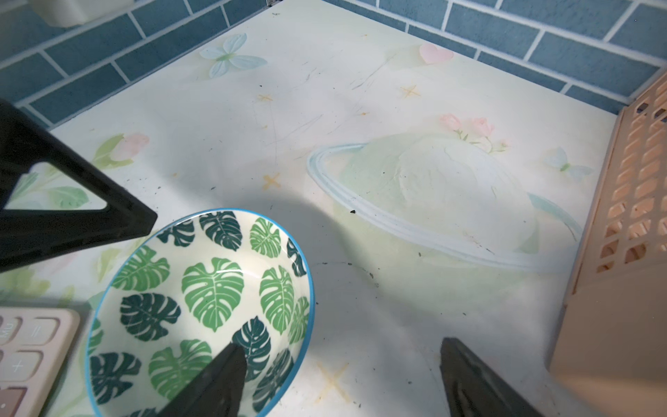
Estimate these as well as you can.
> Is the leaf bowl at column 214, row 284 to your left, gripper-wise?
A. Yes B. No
A.
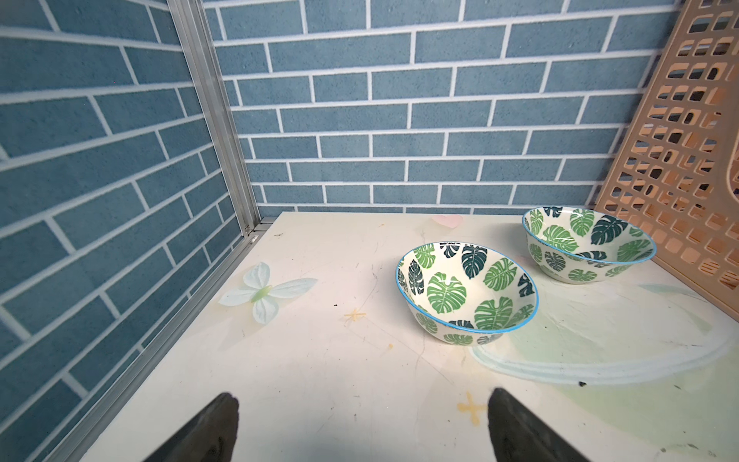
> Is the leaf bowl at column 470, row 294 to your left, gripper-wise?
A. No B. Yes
A.
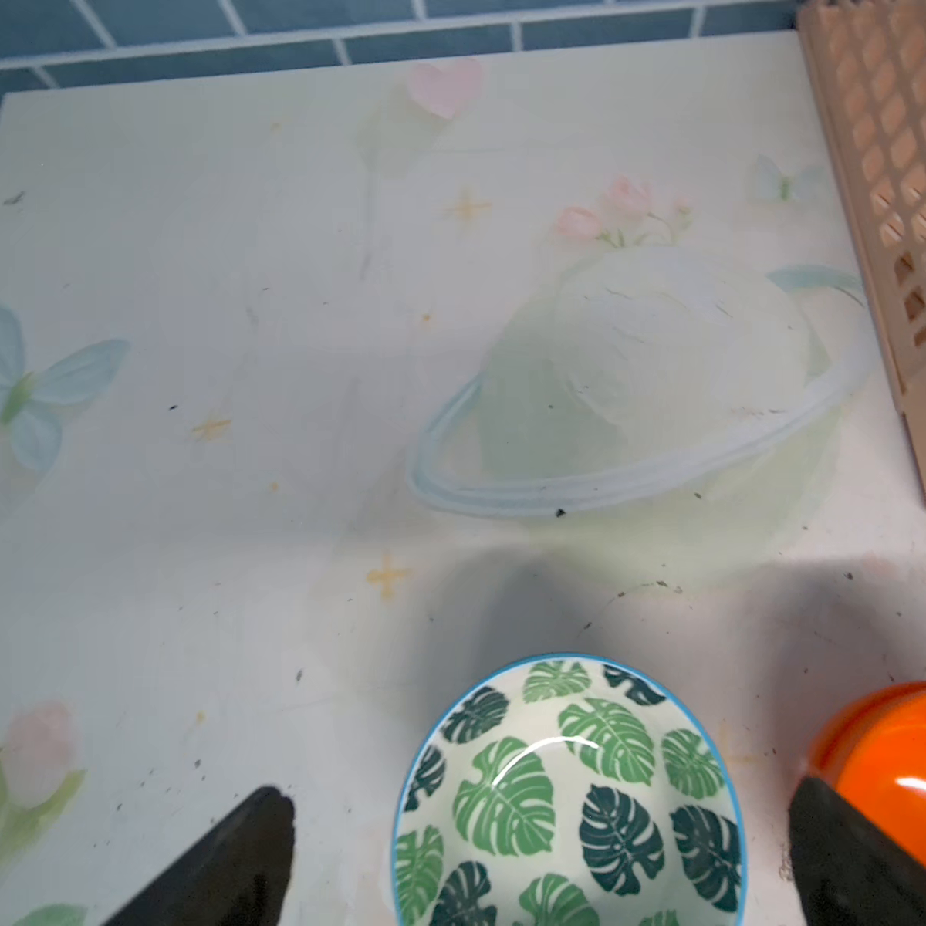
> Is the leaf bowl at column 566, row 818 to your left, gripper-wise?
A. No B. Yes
A.
